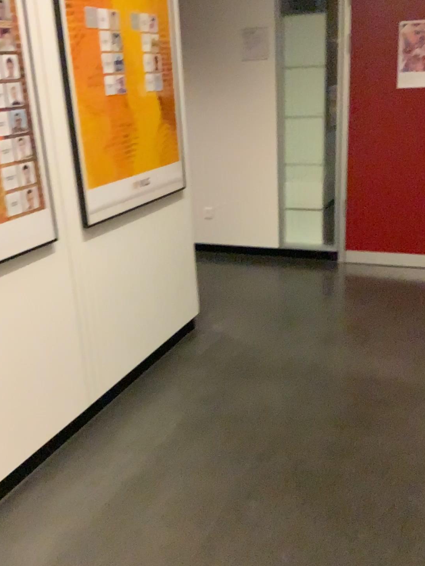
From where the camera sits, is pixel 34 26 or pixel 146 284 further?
pixel 146 284

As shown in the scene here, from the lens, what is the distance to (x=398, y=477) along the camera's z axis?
7.43 feet

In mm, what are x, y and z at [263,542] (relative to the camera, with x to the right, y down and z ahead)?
(164, 829, 1996)

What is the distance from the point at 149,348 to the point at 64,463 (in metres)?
0.87

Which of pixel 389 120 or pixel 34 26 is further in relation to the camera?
pixel 389 120

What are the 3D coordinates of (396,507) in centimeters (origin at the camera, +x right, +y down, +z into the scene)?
(62, 76, 211)

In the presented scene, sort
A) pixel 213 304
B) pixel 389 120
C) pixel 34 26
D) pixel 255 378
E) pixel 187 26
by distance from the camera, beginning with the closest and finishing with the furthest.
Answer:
pixel 34 26 < pixel 255 378 < pixel 213 304 < pixel 389 120 < pixel 187 26

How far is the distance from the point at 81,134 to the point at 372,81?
255 cm

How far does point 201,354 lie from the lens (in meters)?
3.38

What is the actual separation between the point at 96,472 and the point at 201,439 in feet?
1.45

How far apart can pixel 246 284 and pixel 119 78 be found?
2.01 m

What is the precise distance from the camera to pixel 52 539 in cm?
207

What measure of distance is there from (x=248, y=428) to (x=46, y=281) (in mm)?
1028

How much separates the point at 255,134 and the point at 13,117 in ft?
9.42

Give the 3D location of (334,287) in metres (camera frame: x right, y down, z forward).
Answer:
(0.83, 0.03, 4.23)

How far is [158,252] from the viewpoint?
324 centimetres

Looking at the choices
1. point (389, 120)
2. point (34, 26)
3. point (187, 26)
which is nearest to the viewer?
point (34, 26)

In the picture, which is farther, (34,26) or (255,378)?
(255,378)

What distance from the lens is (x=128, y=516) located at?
7.07 ft

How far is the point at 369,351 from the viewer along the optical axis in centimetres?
328

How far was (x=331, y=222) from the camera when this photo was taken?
4.80 meters

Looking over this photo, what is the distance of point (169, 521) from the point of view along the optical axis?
2.12 m

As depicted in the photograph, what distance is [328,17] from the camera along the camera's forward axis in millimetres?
4351
